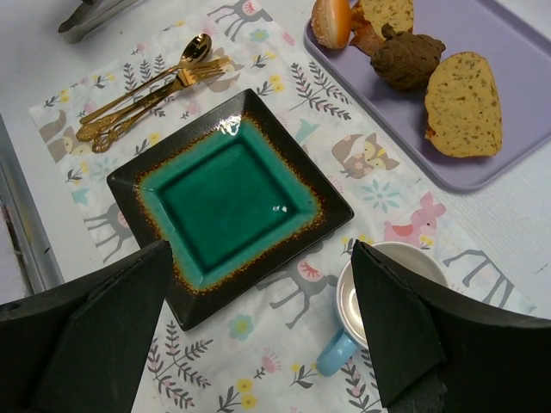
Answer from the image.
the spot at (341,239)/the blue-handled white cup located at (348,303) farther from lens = The spot at (341,239).
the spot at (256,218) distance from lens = 37.1 cm.
